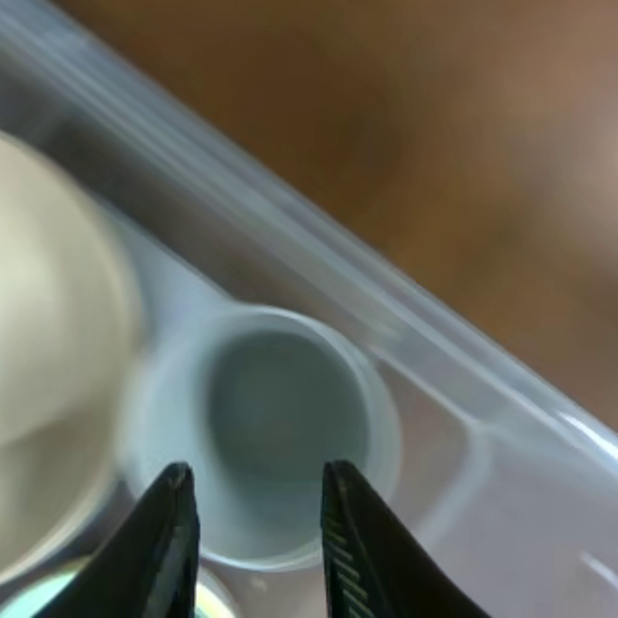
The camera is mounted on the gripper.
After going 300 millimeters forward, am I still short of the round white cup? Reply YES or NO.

NO

